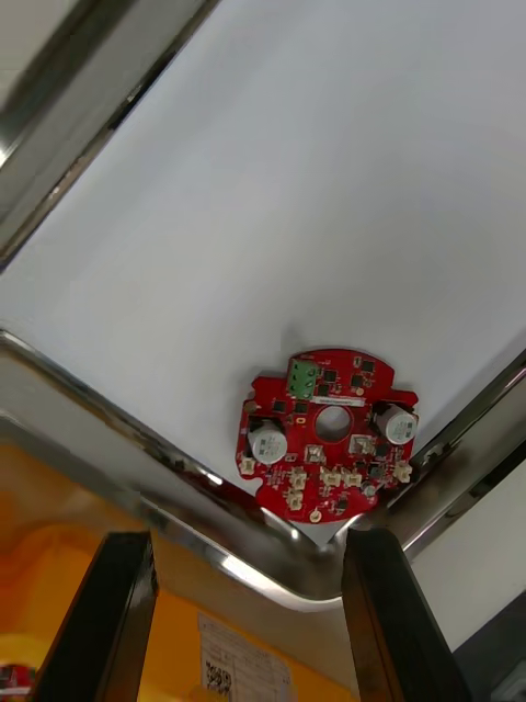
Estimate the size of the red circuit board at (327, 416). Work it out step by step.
True size ≈ 9.0 cm
Endpoints: (316, 522), (335, 349)
Size in pixels = sqrt((335 - 316)^2 + (522 - 349)^2) = 174 px
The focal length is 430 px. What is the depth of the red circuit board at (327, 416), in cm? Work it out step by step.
Distance = focal length * true size / size in pixels = 430 * 9.0 / 174 = 22.2 cm
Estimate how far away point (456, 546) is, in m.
0.263
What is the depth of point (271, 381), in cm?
20.2
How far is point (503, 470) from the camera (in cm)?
20.7
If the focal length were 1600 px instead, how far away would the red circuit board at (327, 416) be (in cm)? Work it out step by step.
Distance = focal length * true size / size in pixels = 1600 * 9.0 / 174 = 82.8 cm
